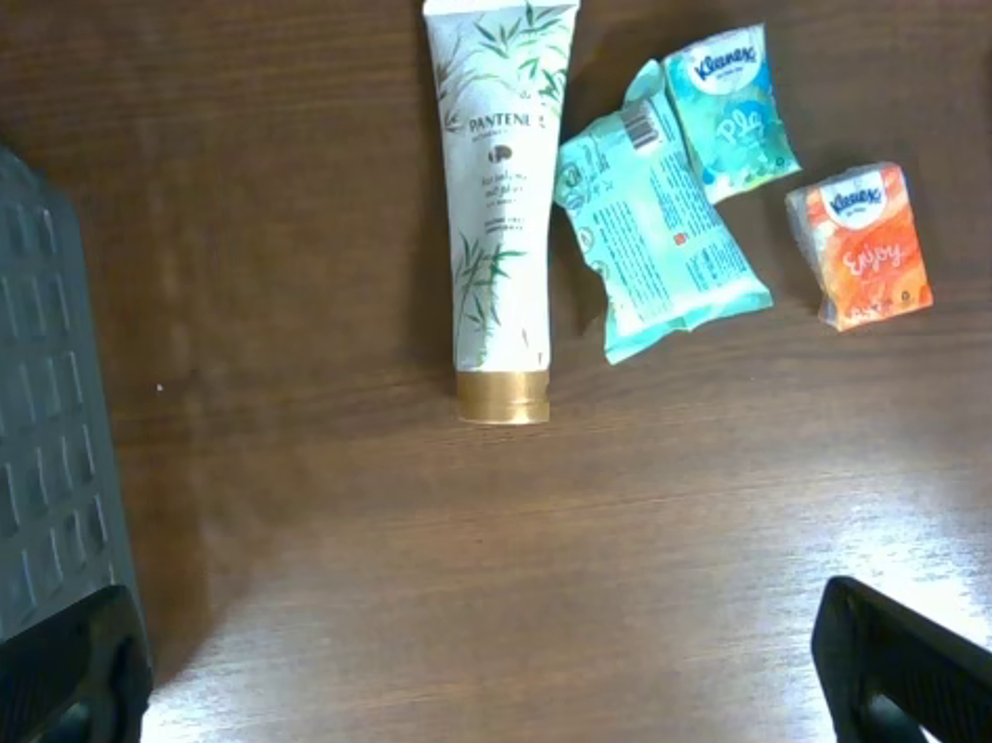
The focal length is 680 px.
Query: Does the right half of the photo contain less or more of the orange pack than the left half?
Result: More.
Query: If a robot correctly reported which side of the Pantene tube the orange pack is on, what did it report, right or left?
Result: Right.
Query: To pass between the teal wipes packet at (661, 250) and the Pantene tube without going around either, which side of the Pantene tube should the fingers skim past, left or right?
Result: Right.
Query: Panning which way, left or right, would be a mistake if you want the teal wipes packet at (661, 250) centred in the shot?
Result: Left.
